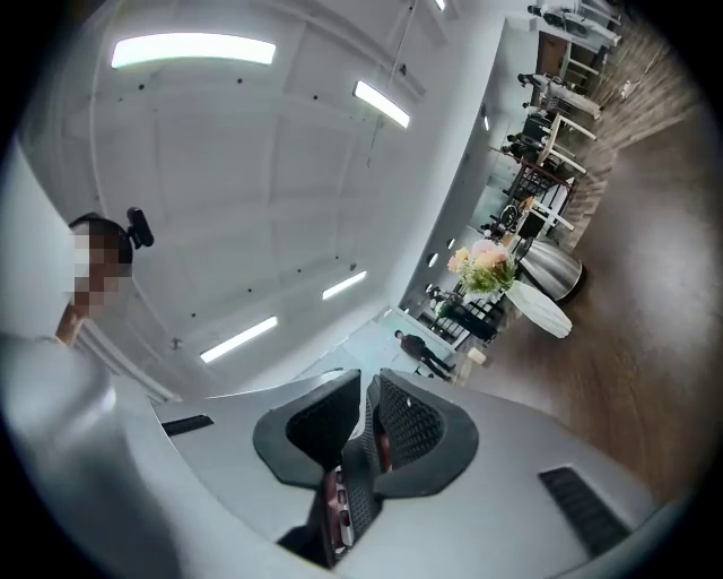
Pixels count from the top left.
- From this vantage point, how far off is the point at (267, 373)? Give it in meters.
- roughly 2.675 meters
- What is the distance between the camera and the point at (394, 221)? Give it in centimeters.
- roughly 384.4 centimeters
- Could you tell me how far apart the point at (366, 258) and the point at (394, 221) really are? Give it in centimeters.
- roughly 125.8 centimeters
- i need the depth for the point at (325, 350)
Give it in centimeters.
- roughly 337.4 centimeters
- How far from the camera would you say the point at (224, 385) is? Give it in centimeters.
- roughly 215.8 centimeters
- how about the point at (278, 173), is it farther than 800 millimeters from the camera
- yes
